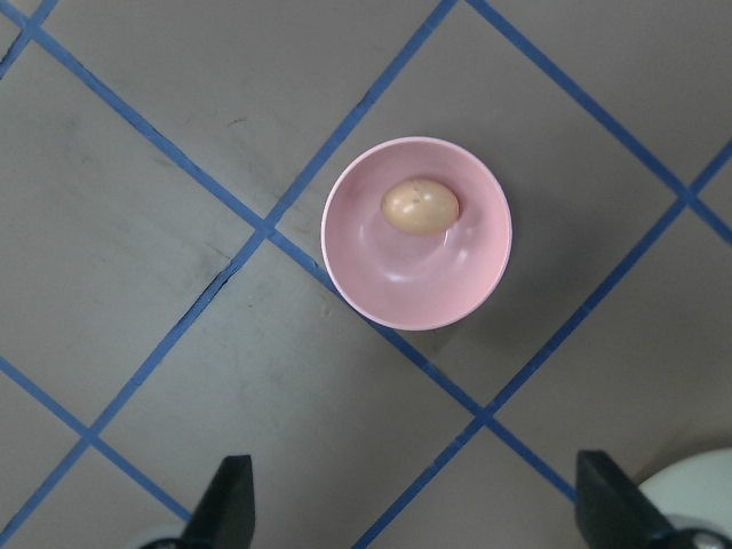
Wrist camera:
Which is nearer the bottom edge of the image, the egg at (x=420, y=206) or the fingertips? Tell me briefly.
The fingertips are nearer the bottom of the image than the egg at (x=420, y=206).
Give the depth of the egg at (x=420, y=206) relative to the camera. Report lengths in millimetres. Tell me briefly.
370 mm or so.
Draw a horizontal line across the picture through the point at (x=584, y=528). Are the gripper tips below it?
No.
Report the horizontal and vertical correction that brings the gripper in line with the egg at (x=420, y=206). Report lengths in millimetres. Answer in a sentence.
23 mm to the right and 84 mm up should do it.
